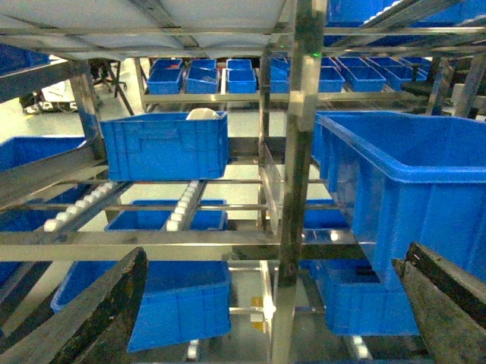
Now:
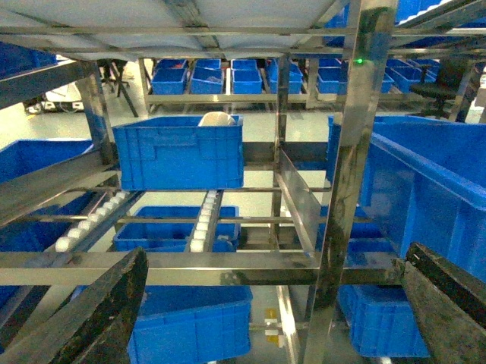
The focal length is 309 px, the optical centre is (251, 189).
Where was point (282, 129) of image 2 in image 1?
[266, 125]
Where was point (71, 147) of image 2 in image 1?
[65, 143]
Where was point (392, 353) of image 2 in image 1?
[363, 331]
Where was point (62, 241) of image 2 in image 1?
[50, 223]
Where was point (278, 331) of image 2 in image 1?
[262, 317]
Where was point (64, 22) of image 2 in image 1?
[51, 24]
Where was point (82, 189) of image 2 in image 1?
[74, 182]
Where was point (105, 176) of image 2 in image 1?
[97, 170]
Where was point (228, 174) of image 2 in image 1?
[209, 164]
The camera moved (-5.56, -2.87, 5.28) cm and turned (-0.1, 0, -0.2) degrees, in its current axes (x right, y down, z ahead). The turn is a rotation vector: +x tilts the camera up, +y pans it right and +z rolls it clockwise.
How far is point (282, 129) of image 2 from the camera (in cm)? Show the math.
In image 1: (266, 125)
Lens distortion: small
With the camera's turn undone = (266, 125) rotated by (0.1, 0, 0.2) degrees = (266, 124)
Disparity in x = 266 - 282 = -16 px
Pixels from centre = 266 - 251 = 15 px
Depth = (focal length · move right - pixels from centre · move ahead) / disparity = (309 · (-5.56) - 15 · 5.28) / (-16) = (-1718.04 - 79.2) / (-16) = -1797.24 / (-16) = 112.3 cm
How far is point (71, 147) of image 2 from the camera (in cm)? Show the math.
In image 1: (65, 143)
Lens distortion: small
With the camera's turn undone = (65, 143) rotated by (0.1, 0, 0.2) degrees = (65, 142)
Disparity in x = 65 - 71 = -6 px, too small to triangulate
Depth by eye ≈ 118.4 cm
